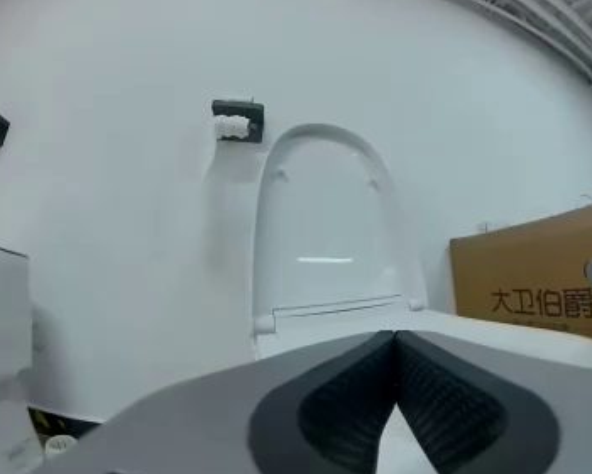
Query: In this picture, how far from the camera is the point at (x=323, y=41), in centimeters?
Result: ~98.0 cm
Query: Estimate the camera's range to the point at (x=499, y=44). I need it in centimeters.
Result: ~116.8 cm
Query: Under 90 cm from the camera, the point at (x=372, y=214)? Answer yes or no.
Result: yes
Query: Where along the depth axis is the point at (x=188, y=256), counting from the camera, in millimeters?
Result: ~800 mm
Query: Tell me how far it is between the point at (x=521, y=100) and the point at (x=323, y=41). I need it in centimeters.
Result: ~136.0 cm
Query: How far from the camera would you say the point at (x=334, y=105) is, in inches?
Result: ~36.6 in
